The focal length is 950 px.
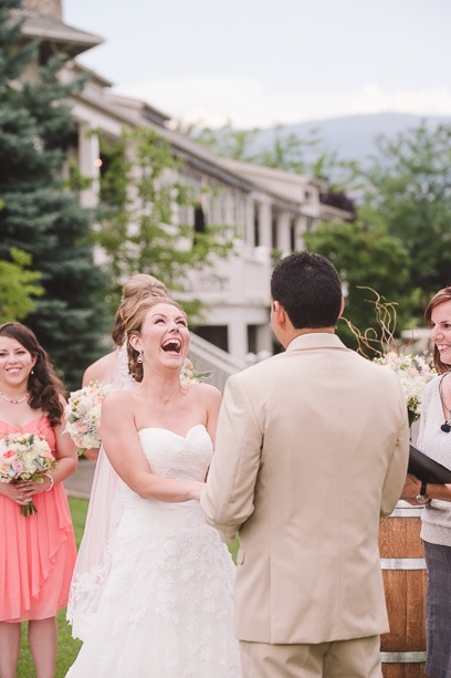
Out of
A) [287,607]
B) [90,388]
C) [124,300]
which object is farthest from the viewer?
[124,300]

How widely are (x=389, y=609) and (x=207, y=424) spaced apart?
4.40 feet

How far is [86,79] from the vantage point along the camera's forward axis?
17.9 meters

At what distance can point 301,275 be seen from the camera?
3.12m

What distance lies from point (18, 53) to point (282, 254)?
61.5 feet

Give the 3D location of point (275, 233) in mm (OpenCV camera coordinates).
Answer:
(2305, -4812, 43567)

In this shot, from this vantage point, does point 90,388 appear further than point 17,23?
No

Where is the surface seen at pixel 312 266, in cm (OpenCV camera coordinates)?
(29, -24, 315)

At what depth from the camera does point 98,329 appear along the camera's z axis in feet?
55.6

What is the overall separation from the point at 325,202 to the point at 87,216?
145 ft

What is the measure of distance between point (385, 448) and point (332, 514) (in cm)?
29

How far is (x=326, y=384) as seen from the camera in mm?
3100

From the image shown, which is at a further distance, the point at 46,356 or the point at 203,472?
the point at 46,356

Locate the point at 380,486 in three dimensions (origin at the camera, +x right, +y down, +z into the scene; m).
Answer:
(0.52, 0.50, 3.22)

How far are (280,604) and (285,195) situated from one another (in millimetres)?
38880

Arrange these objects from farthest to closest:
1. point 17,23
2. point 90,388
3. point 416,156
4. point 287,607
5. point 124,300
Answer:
point 416,156 > point 17,23 > point 124,300 > point 90,388 > point 287,607

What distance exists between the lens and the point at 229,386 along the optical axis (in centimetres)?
310

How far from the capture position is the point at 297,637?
121 inches

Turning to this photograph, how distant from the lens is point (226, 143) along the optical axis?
61.7 metres

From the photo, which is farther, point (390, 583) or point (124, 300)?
point (124, 300)

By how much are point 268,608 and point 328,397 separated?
2.35 ft

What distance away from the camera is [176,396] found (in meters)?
4.40

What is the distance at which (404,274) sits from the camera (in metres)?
31.4
